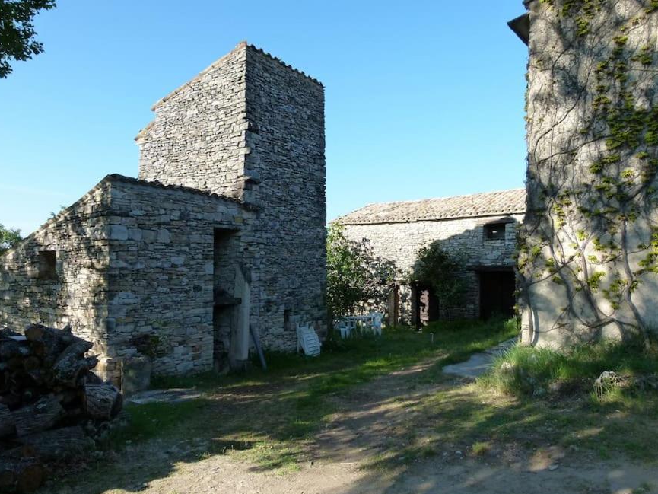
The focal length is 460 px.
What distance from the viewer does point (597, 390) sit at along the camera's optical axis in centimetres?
597

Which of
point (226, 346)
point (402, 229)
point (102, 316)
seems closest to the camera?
point (102, 316)

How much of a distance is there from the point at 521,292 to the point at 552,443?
3.41 metres

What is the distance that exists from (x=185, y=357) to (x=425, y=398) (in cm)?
467

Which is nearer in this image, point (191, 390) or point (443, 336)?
point (191, 390)

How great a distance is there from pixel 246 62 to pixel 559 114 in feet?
22.1

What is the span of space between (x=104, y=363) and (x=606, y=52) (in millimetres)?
9562

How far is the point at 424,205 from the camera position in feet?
64.3

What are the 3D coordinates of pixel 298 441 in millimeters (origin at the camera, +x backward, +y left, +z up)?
(-5642, 376, -2390)

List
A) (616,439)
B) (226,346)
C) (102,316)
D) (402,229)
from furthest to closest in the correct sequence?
(402,229)
(226,346)
(102,316)
(616,439)

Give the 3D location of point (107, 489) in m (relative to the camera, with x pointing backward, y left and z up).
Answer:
(-4.36, 2.12, -2.32)

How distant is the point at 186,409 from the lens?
6.91 m

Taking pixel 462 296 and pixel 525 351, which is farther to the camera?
pixel 462 296

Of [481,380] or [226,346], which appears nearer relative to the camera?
[481,380]

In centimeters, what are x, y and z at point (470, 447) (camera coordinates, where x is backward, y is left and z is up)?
(-494, -152, -215)

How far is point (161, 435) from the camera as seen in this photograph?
5869 millimetres

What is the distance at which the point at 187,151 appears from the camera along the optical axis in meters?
11.4

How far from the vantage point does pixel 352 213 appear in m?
21.5

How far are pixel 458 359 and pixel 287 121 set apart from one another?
7.02 meters

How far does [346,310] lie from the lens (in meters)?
17.5

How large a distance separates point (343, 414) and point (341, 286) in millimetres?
10526

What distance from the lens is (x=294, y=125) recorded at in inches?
466

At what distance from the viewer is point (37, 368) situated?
5066 mm
